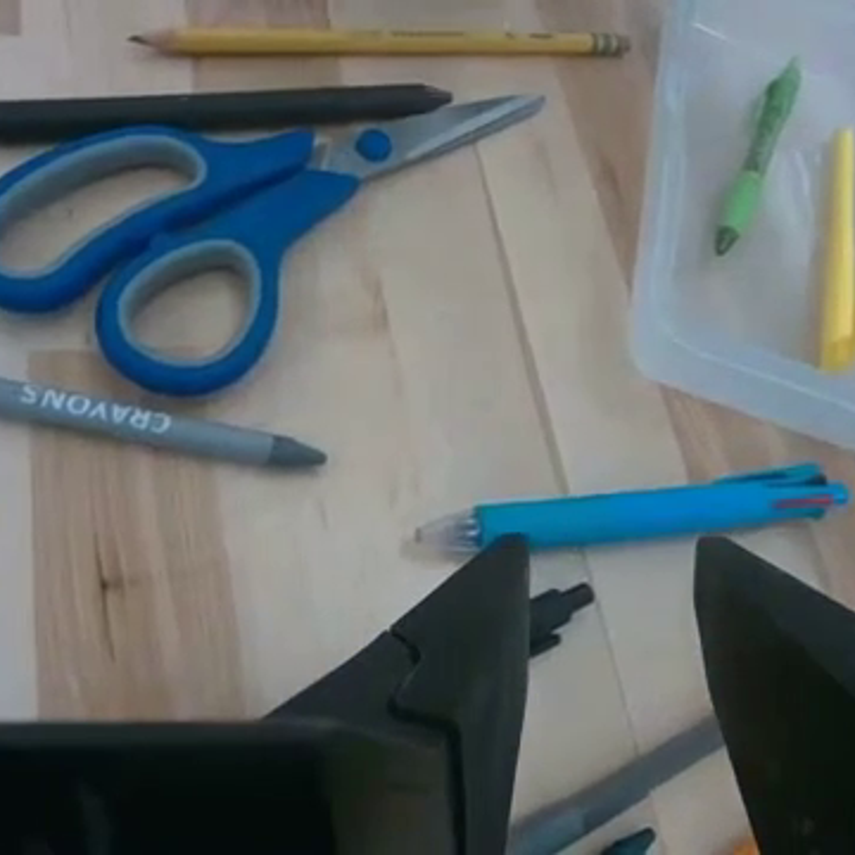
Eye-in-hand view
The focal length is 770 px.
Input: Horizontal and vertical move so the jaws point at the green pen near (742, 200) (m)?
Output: 0.065 m right, then 0.035 m up.
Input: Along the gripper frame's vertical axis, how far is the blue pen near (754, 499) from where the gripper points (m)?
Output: 0.048 m down.
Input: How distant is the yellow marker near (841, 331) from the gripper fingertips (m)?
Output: 0.209 m.
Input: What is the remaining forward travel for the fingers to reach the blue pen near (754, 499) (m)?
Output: 0.120 m.
